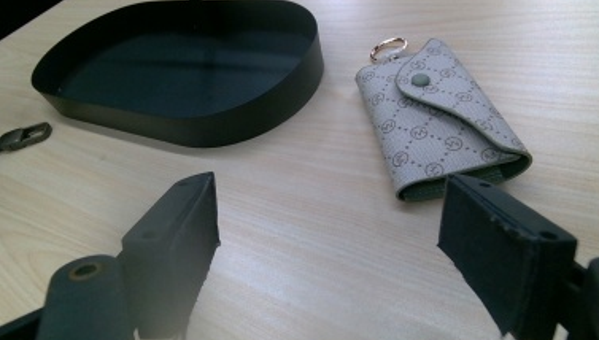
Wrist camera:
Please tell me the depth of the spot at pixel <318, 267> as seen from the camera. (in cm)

17.0 centimetres

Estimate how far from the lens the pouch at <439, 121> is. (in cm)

18.4 centimetres

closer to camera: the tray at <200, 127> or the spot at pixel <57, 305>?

The spot at pixel <57, 305>

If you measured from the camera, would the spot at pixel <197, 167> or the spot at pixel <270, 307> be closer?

The spot at pixel <270, 307>

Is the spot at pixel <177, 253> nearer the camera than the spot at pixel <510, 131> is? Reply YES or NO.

YES

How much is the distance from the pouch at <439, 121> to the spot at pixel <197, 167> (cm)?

15.4 centimetres

